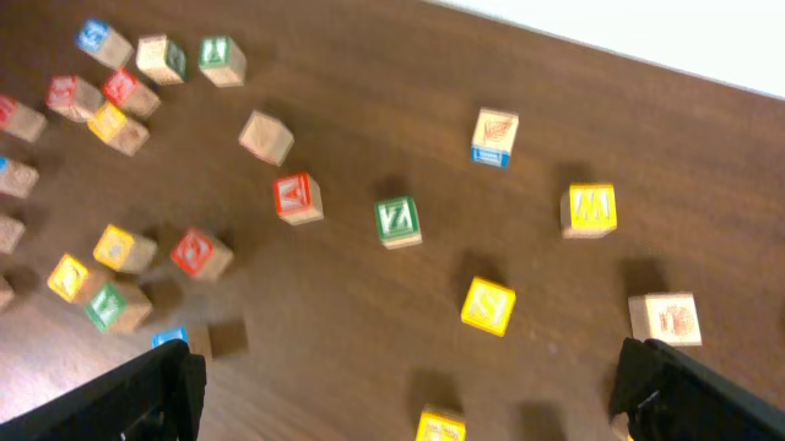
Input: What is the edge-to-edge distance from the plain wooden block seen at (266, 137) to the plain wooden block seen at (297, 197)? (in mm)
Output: 27
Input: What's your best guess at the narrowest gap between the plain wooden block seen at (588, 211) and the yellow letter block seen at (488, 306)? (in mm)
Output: 61
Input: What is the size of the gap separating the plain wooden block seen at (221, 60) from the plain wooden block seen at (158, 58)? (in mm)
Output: 37
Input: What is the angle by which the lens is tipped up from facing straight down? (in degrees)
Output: 17
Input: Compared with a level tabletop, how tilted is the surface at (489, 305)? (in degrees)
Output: 4
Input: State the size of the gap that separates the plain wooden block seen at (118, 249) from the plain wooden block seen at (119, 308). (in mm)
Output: 10
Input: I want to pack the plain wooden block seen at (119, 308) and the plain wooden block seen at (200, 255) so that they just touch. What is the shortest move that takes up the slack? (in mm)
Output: 48
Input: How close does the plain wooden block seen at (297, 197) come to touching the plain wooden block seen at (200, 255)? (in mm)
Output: 56
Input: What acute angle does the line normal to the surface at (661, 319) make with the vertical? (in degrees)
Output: 8
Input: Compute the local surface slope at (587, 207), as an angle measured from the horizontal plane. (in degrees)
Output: 4
